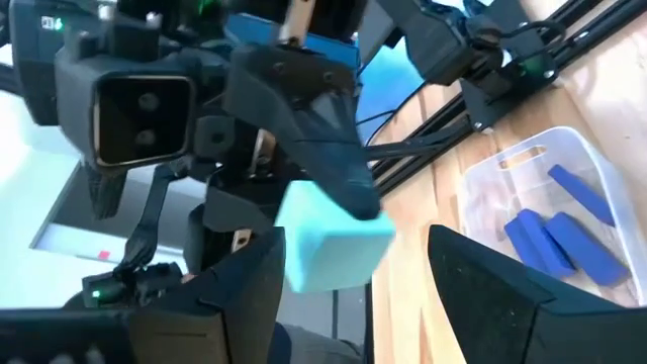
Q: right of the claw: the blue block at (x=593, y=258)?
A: yes
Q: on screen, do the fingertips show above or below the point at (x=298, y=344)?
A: The fingertips appear above the point at (x=298, y=344) in the image.
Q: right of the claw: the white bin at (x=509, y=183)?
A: yes
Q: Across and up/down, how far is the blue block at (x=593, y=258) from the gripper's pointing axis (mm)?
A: It's 235 millimetres to the right and 117 millimetres down.
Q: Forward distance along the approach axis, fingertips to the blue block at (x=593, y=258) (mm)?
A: 165 millimetres from the fingertips.
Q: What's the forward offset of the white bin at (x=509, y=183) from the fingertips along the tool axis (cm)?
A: Approximately 30.5 centimetres.
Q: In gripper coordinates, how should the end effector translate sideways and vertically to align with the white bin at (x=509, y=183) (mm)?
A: The sideways and vertical offset from the gripper's axis to the white bin at (x=509, y=183) is 222 millimetres to the right and 95 millimetres down.
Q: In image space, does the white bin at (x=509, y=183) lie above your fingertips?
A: Yes.
